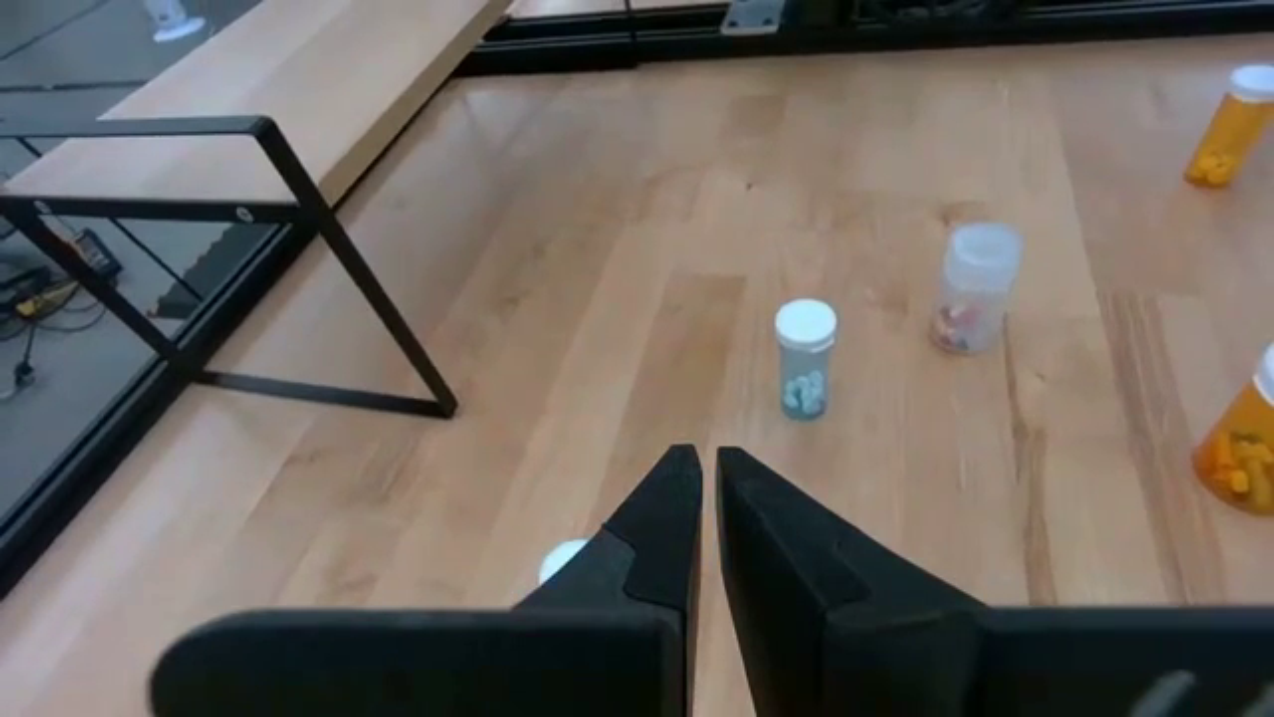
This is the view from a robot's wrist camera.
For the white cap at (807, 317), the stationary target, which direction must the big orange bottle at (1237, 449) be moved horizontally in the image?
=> Left.
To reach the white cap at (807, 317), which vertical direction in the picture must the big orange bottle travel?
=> Up.
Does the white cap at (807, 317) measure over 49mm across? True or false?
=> False.
